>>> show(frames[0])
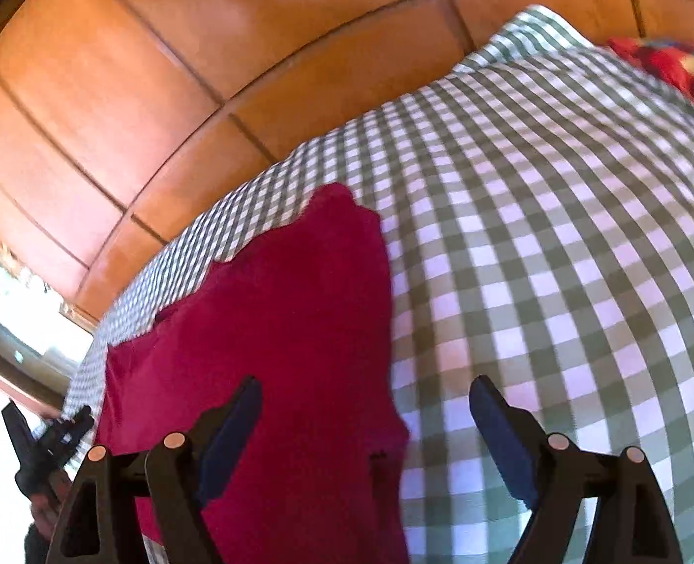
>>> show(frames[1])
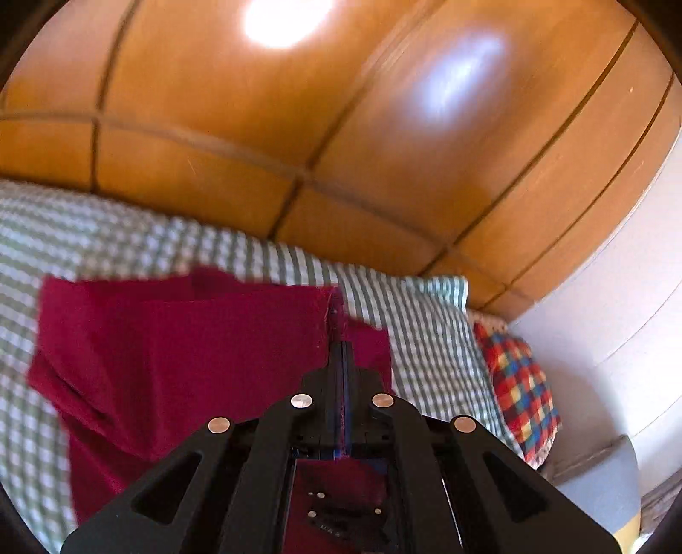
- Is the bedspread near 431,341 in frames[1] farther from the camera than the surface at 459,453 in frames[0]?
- yes
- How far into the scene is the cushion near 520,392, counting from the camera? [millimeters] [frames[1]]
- 574 millimeters
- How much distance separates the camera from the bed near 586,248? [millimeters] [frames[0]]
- 140 millimeters
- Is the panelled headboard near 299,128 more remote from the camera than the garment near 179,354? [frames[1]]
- yes
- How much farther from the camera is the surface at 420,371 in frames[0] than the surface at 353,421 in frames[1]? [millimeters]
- 83 millimeters
